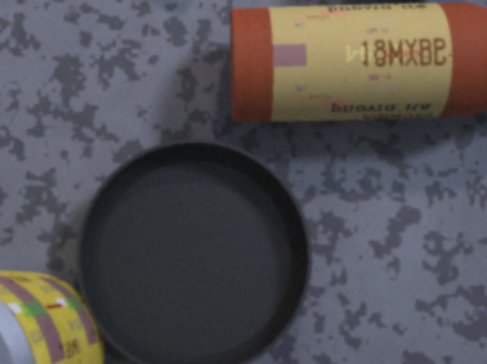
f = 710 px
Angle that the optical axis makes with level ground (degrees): 82
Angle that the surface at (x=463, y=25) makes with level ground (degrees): 18
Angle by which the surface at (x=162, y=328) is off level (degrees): 0
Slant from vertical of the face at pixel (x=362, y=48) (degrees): 86
